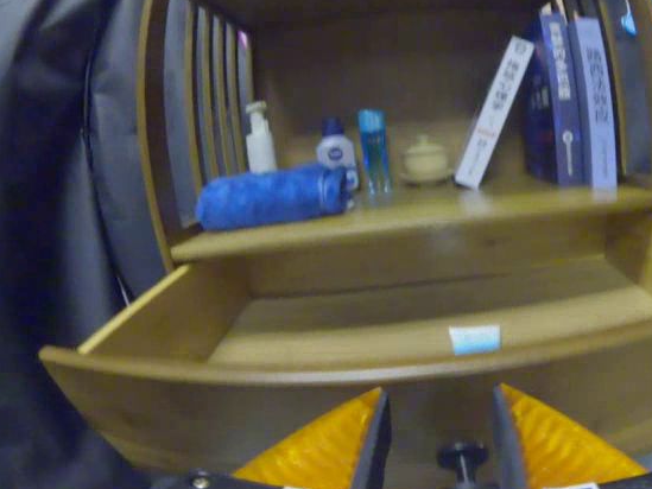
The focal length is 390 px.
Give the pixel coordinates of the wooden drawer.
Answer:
(436,373)

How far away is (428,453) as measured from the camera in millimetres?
148

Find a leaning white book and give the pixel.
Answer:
[494,112]

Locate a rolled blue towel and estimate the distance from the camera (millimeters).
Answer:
(270, 196), 414 millimeters

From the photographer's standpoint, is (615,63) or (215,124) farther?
(215,124)

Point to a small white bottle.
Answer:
(335, 150)

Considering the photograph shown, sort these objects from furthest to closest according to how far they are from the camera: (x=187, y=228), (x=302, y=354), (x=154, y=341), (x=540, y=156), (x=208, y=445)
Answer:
(x=540, y=156), (x=187, y=228), (x=302, y=354), (x=154, y=341), (x=208, y=445)

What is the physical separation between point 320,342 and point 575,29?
513mm

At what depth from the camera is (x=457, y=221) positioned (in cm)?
32.9

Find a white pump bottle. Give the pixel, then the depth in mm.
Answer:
[259,139], 588 mm

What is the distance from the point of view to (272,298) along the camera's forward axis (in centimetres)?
51.4

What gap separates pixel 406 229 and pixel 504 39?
51.1cm

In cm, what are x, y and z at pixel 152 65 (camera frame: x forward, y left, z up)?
(33.5, 19.7, 20.2)

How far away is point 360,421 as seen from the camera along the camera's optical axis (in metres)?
0.111

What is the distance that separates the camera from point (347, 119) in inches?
25.49

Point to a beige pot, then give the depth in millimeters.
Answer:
(425, 160), 547 millimeters

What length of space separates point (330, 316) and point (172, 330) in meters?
0.181

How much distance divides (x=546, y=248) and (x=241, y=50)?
0.612m

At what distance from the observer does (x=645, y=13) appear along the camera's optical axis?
0.778 ft

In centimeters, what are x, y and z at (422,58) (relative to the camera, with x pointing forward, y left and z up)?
(59.2, -14.4, 37.2)

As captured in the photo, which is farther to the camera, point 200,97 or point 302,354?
point 200,97

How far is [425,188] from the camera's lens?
0.536 m

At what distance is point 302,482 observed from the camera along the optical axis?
0.081 metres
